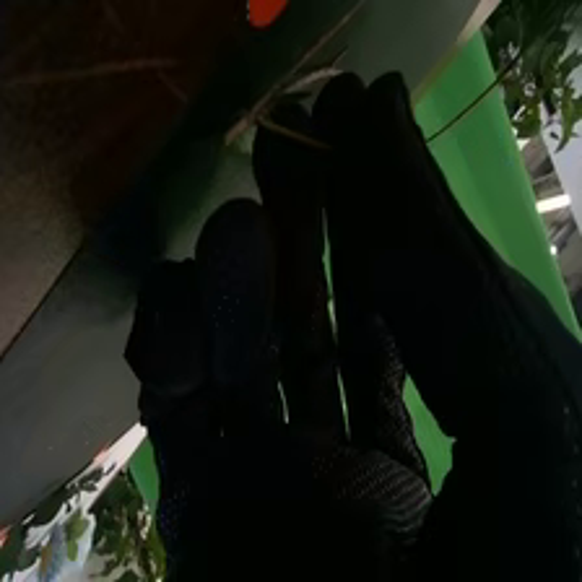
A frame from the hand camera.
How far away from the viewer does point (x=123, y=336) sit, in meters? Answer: 0.137 meters.
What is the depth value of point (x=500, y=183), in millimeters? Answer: 1210 millimeters.
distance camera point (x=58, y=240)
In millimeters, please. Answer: 68 millimeters.
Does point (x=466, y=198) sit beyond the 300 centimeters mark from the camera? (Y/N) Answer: N.
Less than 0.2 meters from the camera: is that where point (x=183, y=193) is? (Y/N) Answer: Y.
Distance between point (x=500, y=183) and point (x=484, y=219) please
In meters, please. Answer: 0.100 meters.
